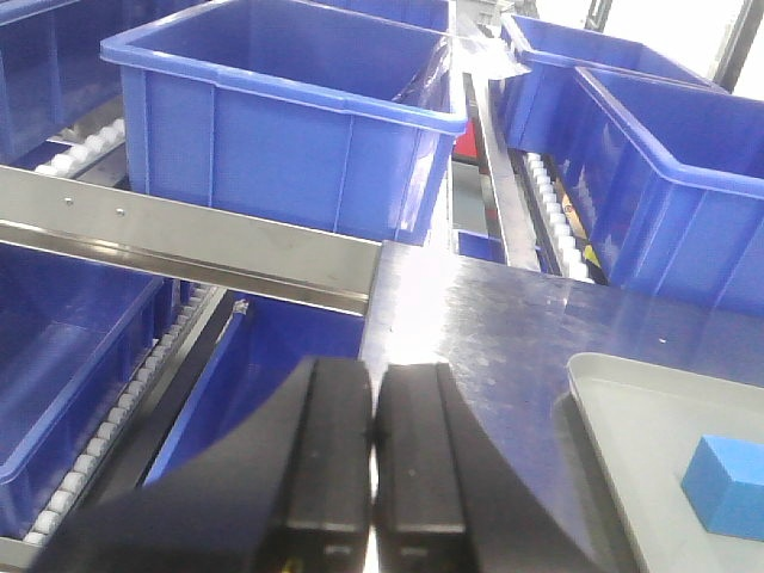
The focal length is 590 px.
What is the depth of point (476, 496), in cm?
7.6
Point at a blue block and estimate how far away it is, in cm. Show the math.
Location: (727, 484)
Endpoints: (722, 437), (722, 534)
Apparent span = 534 - 437 = 97 px
Real span ~ 4.8 cm
Distance = focal length * real span / apparent span = 590 * 4.8 / 97 = 29.2 cm
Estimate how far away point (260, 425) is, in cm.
8.5
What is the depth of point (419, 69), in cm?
87.1
